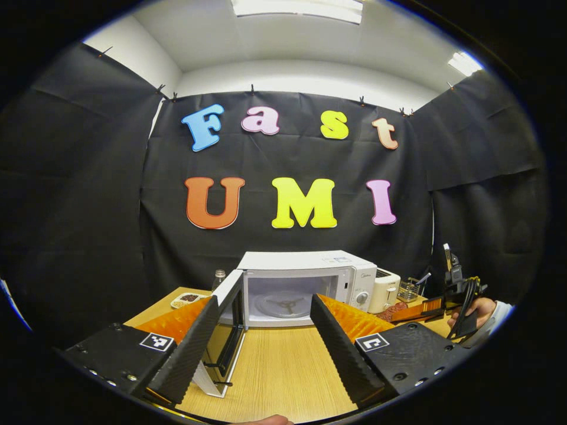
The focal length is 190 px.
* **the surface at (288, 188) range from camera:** 0.965 metres
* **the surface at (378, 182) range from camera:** 0.984 metres
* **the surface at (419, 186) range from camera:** 0.979 metres
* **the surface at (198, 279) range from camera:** 0.816 metres
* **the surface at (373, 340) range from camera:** 0.065 metres
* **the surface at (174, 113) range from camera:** 0.891 metres
